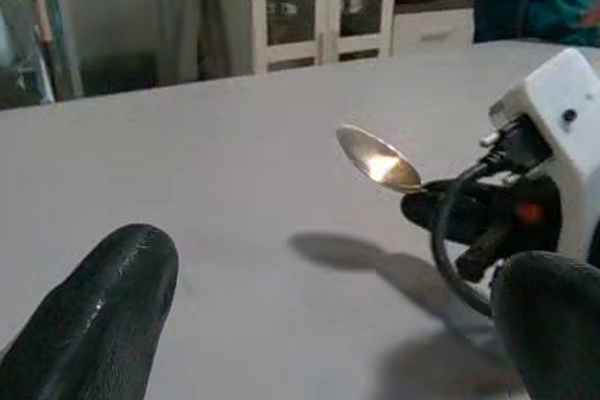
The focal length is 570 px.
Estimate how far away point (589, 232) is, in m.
0.244
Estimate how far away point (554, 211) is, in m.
0.257
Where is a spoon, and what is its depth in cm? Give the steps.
Location: (375, 157)
Edges: (337, 133), (421, 189)
Size in pixels = √((421 - 337)² + (189 - 133)²) = 101 px
Actual size ≈ 6.3 cm
Depth = focal length × actual size / size in pixels = 570 × 6.3 / 101 = 35.6 cm
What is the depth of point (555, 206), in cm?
25.6
